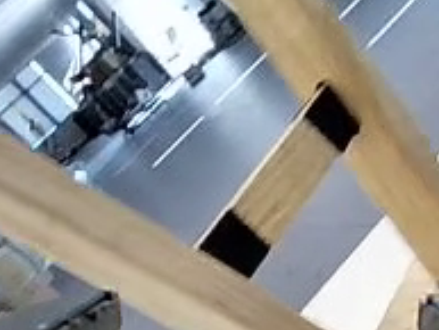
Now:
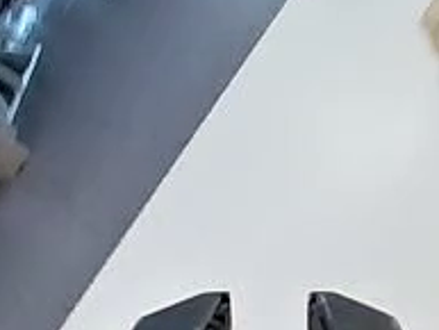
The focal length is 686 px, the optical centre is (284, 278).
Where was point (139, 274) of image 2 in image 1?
out of view
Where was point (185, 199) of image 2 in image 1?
out of view
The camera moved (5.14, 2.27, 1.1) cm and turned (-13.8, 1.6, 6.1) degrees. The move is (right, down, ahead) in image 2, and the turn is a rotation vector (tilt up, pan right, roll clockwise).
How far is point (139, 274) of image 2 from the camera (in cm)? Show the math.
Match in image 1: out of view, so can't triangulate
Depth by eye ≈ 42.2 cm
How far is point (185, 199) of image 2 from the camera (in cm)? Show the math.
Match in image 1: out of view, so can't triangulate
Depth by eye ≈ 43.2 cm
